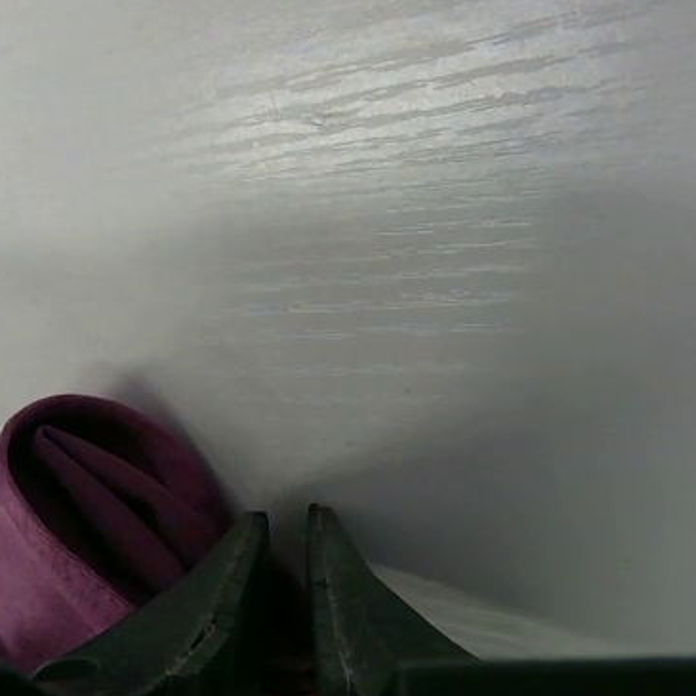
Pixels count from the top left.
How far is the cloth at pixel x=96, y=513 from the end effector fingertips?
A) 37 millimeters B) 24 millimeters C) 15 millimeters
A) 37 millimeters
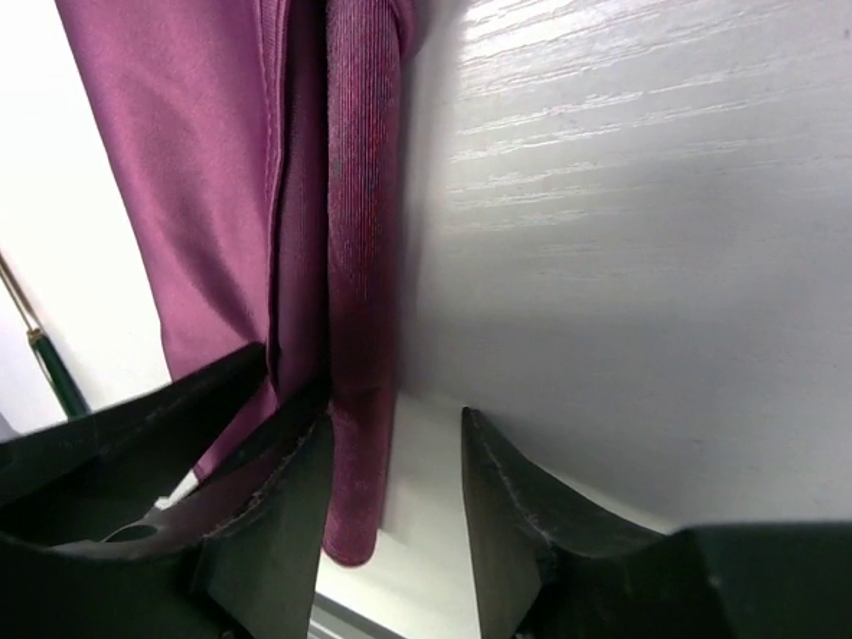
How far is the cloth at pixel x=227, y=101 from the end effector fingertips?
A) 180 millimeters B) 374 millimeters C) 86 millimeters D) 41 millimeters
C) 86 millimeters
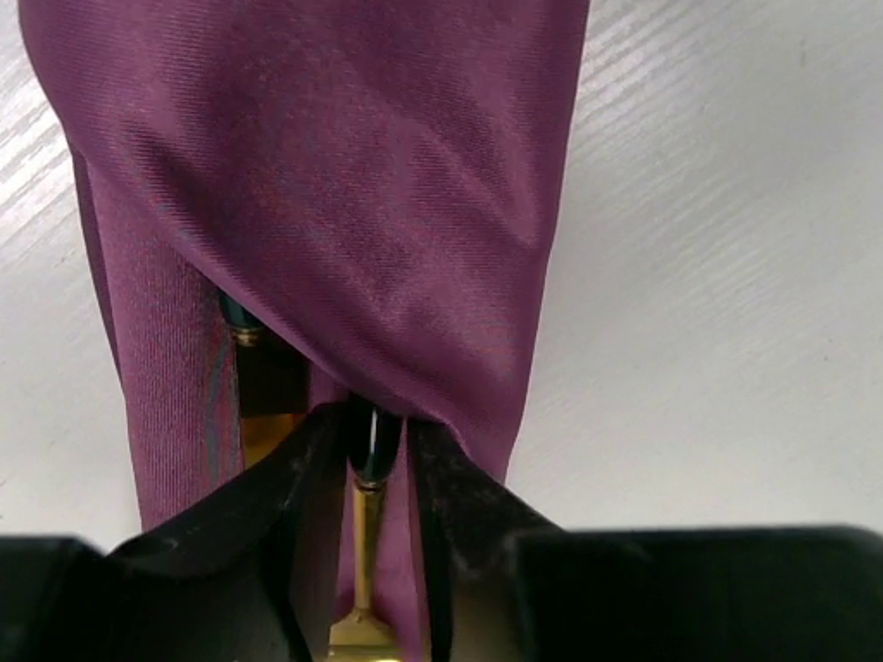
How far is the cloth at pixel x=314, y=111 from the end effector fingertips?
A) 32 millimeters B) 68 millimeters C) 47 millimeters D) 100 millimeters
B) 68 millimeters
